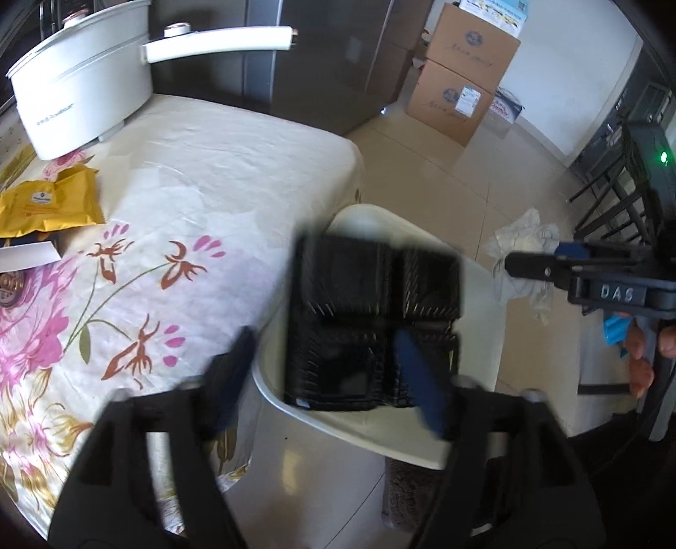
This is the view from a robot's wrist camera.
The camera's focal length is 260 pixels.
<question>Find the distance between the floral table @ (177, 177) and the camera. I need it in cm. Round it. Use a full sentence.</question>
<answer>From where the picture was taken, the floral table @ (177, 177) is about 19cm away.</answer>
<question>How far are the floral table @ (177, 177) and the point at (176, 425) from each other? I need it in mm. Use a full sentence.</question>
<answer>Between the floral table @ (177, 177) and the point at (176, 425), the distance is 207mm.</answer>
